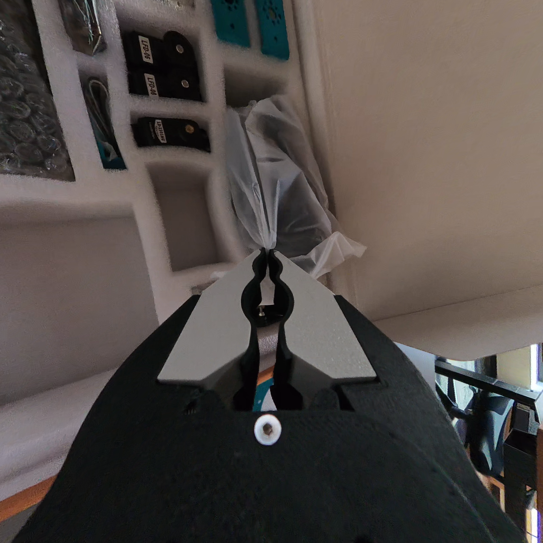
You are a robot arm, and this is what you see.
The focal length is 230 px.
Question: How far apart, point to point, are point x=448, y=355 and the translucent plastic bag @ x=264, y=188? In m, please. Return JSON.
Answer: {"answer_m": 0.170}

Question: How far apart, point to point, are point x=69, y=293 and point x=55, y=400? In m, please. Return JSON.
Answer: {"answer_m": 0.073}

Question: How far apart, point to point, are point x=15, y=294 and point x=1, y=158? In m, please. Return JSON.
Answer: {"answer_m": 0.096}

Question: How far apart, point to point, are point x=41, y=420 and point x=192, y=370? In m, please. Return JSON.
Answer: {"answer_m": 0.140}

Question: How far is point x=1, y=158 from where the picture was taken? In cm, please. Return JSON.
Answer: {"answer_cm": 11.3}

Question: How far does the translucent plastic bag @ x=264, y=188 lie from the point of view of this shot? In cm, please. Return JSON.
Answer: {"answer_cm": 15.1}

